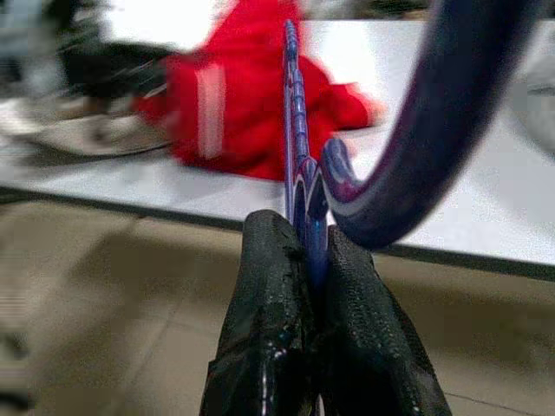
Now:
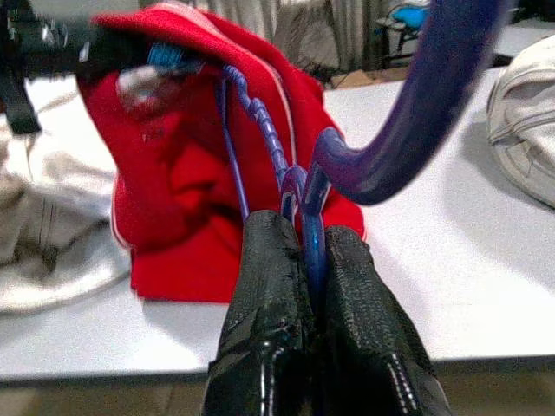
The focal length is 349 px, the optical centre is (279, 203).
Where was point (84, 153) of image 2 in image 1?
[144, 25]
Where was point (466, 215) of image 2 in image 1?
hidden
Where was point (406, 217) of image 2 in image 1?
hidden
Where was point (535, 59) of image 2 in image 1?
out of view
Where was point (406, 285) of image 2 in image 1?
hidden
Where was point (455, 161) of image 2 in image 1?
hidden
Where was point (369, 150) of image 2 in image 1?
on the gripper
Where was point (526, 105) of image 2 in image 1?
out of view
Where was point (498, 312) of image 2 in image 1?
[461, 216]
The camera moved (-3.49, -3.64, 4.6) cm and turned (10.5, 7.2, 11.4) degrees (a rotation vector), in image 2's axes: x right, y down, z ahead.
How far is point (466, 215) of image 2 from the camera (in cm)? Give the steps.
In image 1: hidden, so can't triangulate
Depth by eye: about 31.5 cm
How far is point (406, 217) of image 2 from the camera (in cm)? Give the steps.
In image 1: hidden, so can't triangulate
Depth by eye: about 32.4 cm
